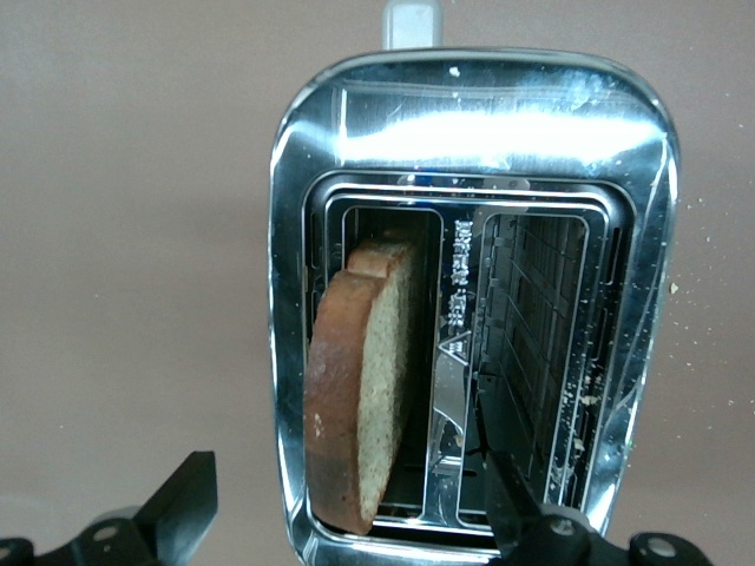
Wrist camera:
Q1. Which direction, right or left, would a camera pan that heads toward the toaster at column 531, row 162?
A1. right

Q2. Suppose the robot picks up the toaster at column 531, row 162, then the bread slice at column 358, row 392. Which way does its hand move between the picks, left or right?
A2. left

